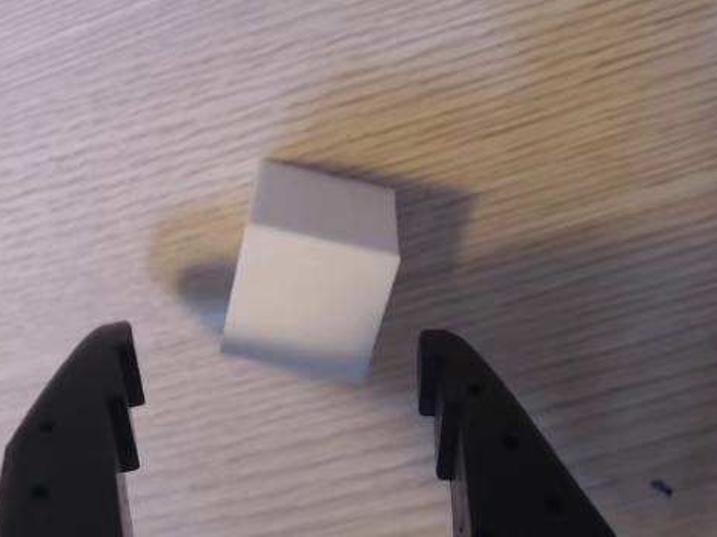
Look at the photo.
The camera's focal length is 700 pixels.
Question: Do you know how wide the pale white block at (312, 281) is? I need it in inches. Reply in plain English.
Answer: Something like 1.0 in.

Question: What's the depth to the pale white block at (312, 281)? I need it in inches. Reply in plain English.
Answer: That's 4.4 in.

